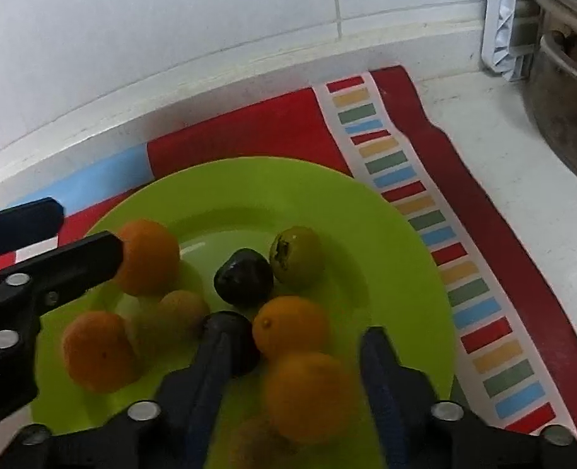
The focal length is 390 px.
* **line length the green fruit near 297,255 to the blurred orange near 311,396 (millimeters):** 71
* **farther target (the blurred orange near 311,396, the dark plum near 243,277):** dark plum
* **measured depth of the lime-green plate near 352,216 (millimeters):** 200
